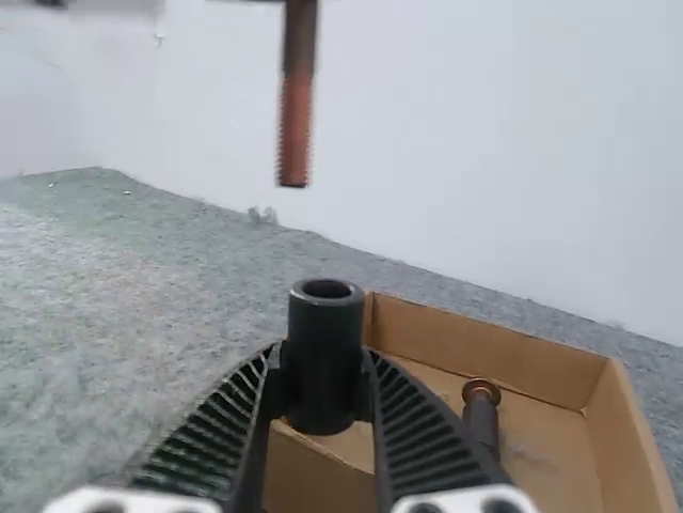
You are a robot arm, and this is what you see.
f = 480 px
[INFO] the sleeve at <323, 348> physical width (cm): 2
[INFO] physical length of the sleeve at <323, 348> (cm): 4
[INFO] range to the sleeve at <323, 348> (cm): 11
